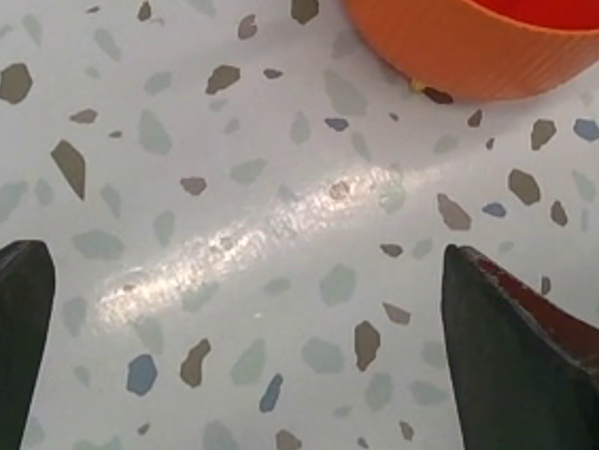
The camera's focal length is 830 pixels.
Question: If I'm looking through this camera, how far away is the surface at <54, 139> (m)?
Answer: 0.351 m

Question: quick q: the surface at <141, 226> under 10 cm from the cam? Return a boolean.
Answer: false

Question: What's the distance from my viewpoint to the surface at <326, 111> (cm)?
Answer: 38.4 cm

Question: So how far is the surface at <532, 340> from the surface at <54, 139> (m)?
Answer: 0.289 m

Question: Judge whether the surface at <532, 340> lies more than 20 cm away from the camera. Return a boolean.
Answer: false

